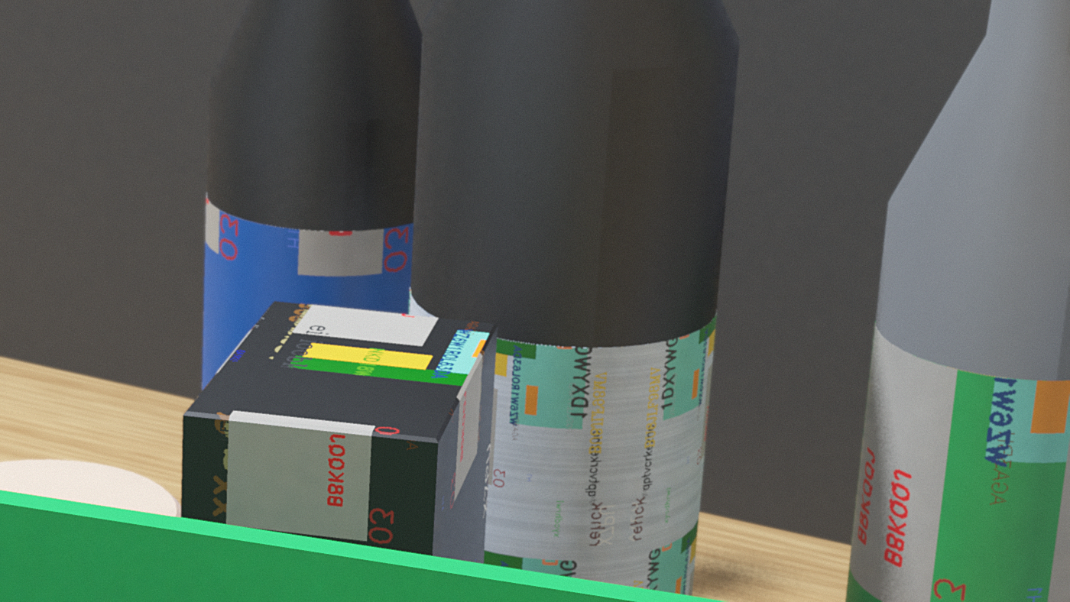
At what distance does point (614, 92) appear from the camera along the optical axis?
2.201 feet

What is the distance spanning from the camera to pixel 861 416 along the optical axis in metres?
0.953

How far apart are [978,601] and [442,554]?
19.4cm

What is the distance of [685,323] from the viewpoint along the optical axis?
2.315ft

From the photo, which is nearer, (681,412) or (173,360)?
(681,412)

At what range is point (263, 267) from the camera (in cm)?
80.6

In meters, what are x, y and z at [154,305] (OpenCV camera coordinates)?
(-0.159, 0.002, 1.070)

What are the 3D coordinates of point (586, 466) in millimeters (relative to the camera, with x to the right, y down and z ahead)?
(14, 45, 703)

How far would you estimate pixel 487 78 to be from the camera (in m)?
0.677

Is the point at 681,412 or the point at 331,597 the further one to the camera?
the point at 681,412

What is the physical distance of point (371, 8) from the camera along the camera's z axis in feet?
2.608

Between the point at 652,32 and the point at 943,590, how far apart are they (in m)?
0.184

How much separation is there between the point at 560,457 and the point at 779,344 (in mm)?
272

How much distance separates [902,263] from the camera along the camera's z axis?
719 mm

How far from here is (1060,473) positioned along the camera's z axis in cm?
71.5

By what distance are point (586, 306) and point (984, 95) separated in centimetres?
12.5

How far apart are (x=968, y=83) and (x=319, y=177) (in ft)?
0.673

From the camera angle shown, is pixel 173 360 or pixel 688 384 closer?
pixel 688 384

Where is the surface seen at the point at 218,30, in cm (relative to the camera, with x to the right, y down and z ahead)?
(-12.6, -10.8, 102.2)

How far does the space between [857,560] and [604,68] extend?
18.0 centimetres

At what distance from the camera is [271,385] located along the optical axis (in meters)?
0.606

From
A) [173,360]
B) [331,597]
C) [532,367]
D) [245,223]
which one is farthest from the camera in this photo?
[173,360]

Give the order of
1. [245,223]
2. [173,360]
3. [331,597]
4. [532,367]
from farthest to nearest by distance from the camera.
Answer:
[173,360], [245,223], [532,367], [331,597]
